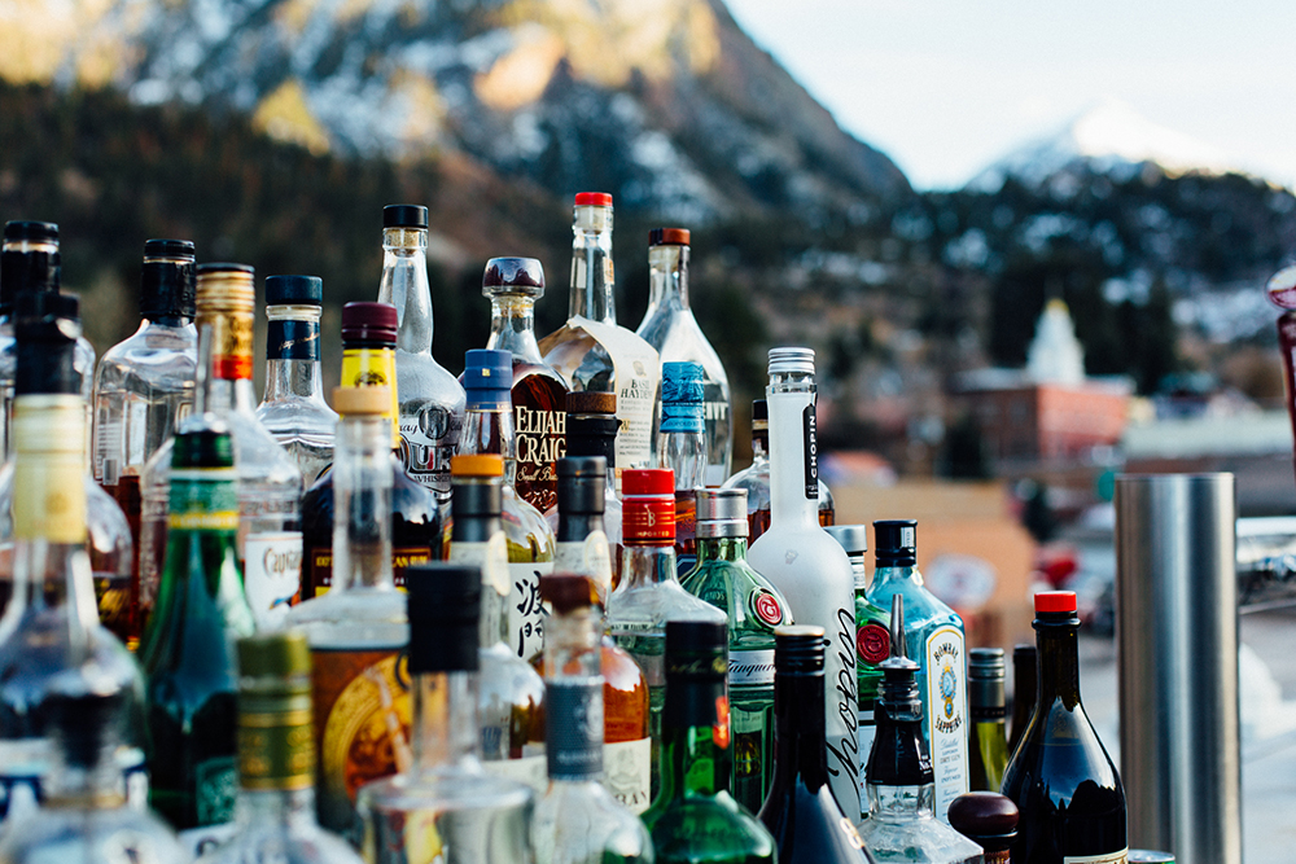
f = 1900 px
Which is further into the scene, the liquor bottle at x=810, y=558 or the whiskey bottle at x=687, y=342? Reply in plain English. Of the liquor bottle at x=810, y=558 and the whiskey bottle at x=687, y=342, the camera is farther from the whiskey bottle.
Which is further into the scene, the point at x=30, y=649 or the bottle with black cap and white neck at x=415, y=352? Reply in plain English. Of the point at x=30, y=649 and the bottle with black cap and white neck at x=415, y=352, the camera is farther from the bottle with black cap and white neck at x=415, y=352.
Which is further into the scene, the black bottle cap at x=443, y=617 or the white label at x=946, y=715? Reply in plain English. Of the black bottle cap at x=443, y=617 and the white label at x=946, y=715, the camera is farther from the white label.
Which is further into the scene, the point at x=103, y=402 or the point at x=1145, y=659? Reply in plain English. Of the point at x=103, y=402 and the point at x=1145, y=659, the camera is farther from the point at x=1145, y=659.
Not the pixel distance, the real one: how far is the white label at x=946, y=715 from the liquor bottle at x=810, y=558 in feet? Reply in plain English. The segment joining the white label at x=946, y=715 and the liquor bottle at x=810, y=558 has a length of 0.5 ft.
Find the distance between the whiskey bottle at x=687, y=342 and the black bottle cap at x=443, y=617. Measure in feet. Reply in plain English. From the whiskey bottle at x=687, y=342 to the black bottle cap at x=443, y=617 it is 1.7 ft.
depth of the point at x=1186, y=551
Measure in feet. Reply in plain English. The camera sees the point at x=1186, y=551 at a depth of 5.2 ft.
